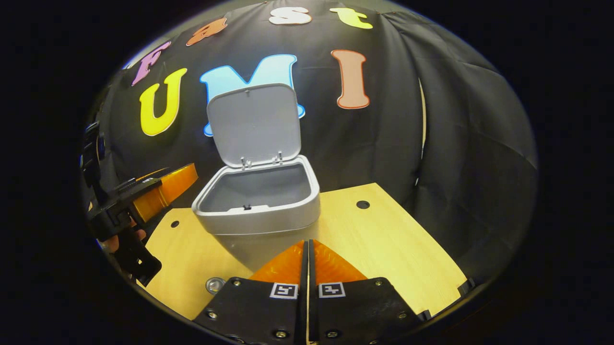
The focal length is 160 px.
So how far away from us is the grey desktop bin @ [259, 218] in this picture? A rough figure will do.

0.16 m

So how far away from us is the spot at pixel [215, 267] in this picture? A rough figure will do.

0.32 m

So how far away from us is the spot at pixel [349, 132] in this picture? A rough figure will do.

0.48 m

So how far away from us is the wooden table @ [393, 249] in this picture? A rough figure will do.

0.33 m

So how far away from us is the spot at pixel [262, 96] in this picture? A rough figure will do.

0.21 m

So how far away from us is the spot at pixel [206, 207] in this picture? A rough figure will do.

0.20 m

